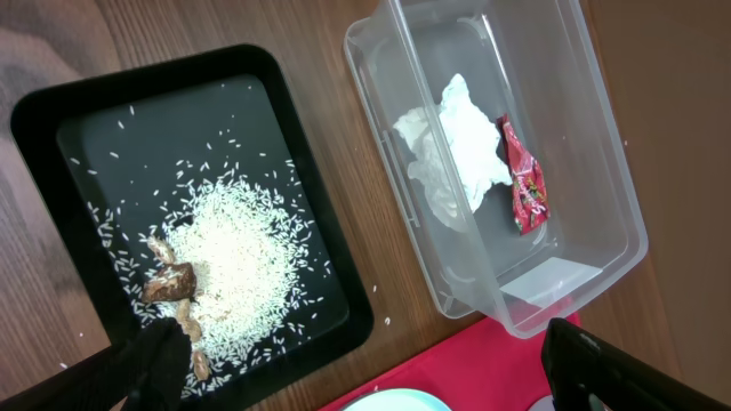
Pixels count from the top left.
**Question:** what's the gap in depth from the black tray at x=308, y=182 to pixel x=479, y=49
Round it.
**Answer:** Around 8 cm

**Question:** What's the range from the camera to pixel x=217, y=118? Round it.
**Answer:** Around 32 cm

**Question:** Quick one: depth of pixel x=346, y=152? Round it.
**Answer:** Around 36 cm

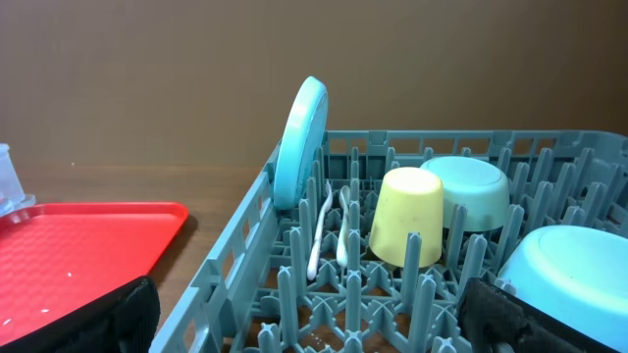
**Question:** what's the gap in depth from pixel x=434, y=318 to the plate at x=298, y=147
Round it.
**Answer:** Around 7 cm

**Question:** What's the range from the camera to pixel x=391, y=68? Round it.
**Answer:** Around 55 cm

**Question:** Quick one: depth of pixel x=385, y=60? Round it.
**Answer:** Around 54 cm

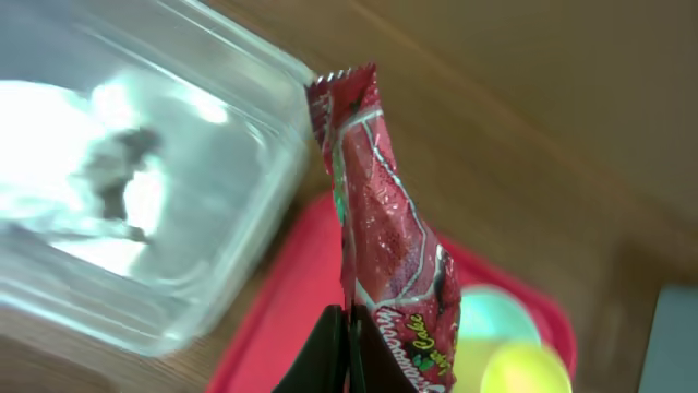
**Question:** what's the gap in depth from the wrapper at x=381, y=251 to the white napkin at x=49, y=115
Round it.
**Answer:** Around 15 cm

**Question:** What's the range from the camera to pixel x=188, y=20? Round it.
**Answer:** Around 31 cm

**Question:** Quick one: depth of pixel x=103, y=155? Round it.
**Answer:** Around 25 cm

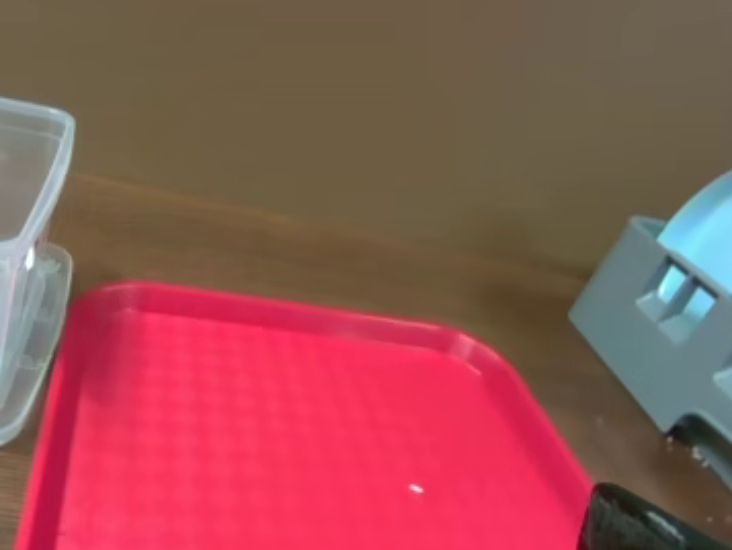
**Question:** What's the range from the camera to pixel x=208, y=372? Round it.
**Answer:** Around 39 cm

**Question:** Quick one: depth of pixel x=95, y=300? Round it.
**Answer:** Around 40 cm

